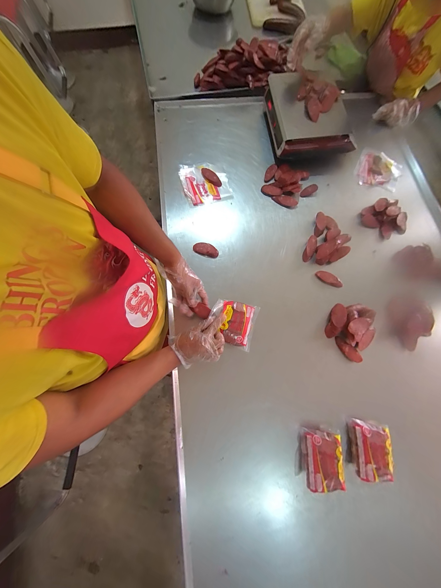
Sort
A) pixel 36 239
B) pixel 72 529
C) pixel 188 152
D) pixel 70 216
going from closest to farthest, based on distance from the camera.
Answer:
1. pixel 36 239
2. pixel 70 216
3. pixel 188 152
4. pixel 72 529

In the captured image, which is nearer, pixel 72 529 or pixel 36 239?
pixel 36 239

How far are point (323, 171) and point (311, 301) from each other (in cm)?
54.9

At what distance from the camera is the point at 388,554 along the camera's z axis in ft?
1.628

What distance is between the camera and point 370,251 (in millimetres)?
742

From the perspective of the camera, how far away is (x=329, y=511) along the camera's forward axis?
1.711 ft

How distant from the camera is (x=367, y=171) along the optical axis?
2.700 feet

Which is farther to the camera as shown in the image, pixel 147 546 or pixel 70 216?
pixel 147 546

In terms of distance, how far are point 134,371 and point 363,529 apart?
0.714 m

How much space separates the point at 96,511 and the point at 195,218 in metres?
1.711

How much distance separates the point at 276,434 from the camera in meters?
0.635

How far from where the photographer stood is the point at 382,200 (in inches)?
30.31

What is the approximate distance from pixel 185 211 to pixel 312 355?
2.307 ft

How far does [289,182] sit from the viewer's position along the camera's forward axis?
785 millimetres

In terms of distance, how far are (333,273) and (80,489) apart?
71.04 inches

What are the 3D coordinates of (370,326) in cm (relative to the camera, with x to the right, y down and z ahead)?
(47.8, 10.3, 62.5)

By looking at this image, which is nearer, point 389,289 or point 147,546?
point 389,289

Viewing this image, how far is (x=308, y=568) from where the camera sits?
48.8 centimetres

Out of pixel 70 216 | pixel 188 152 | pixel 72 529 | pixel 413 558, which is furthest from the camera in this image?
pixel 72 529

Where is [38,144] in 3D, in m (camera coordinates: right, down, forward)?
(-0.197, -0.161, 0.212)

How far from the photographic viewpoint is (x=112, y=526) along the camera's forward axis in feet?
3.696

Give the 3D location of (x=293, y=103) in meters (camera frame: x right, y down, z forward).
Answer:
(0.311, -0.812, 0.839)

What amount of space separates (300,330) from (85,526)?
1.660 metres
